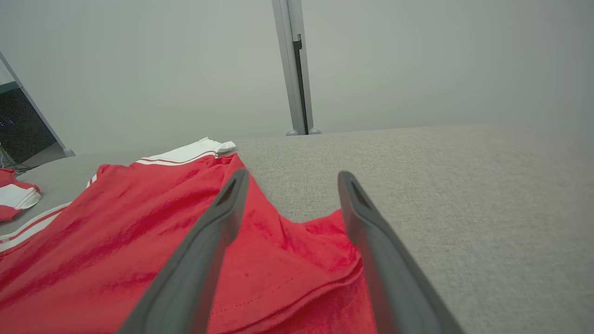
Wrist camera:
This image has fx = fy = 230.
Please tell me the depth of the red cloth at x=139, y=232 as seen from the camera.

About 8.4 inches

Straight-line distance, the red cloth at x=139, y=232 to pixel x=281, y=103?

About 20.2 inches

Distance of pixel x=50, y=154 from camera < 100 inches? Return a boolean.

True

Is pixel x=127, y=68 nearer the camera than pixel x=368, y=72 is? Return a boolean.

False

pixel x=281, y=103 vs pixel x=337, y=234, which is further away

Pixel x=281, y=103

